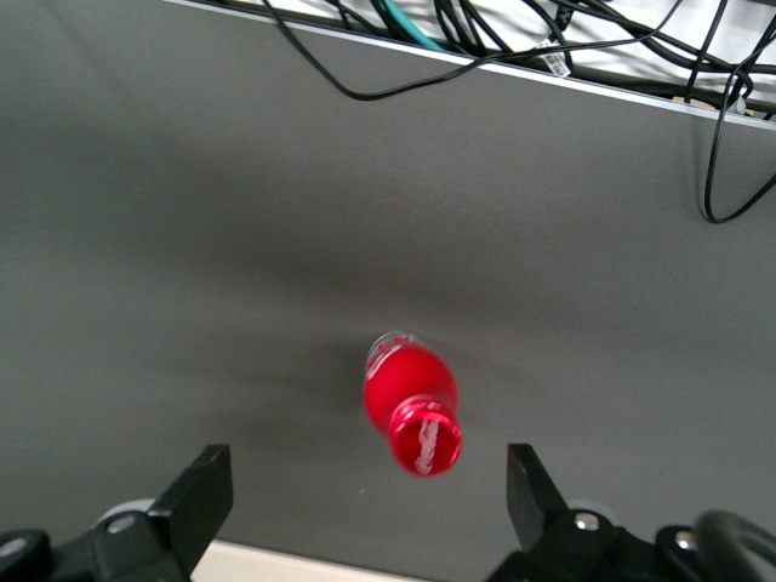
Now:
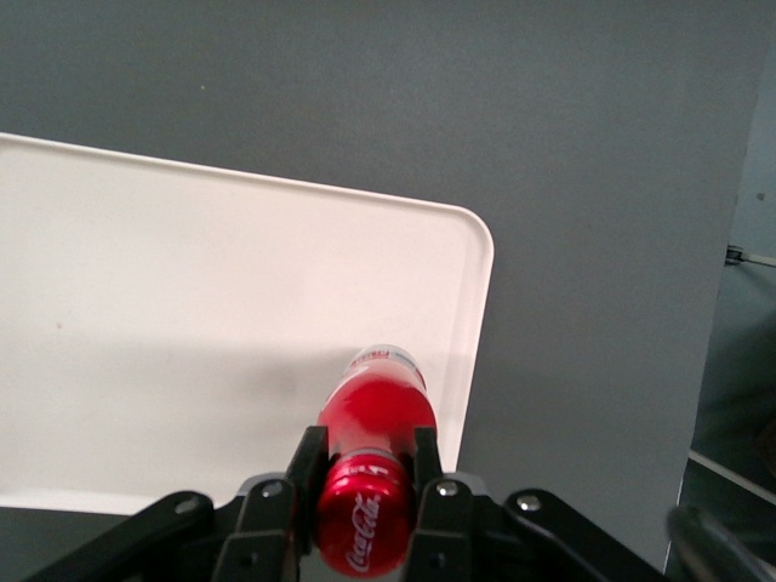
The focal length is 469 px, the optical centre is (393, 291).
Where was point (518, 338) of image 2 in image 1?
out of view
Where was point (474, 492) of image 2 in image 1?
on the gripper
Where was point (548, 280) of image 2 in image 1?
out of view
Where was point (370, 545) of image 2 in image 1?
moved
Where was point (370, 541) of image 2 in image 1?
moved
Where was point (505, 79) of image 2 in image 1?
[635, 490]
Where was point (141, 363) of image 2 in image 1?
out of view
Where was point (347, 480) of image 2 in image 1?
moved
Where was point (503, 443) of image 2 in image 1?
out of view
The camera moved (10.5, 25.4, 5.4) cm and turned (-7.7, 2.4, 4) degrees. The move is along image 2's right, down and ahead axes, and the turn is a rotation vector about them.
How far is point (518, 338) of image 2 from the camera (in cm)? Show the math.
Same point in image 1: out of view, so can't triangulate
Estimated depth: about 37.2 cm
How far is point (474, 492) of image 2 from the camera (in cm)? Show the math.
Same point in image 1: it moves with the camera, so can't triangulate
Estimated depth: about 10.7 cm
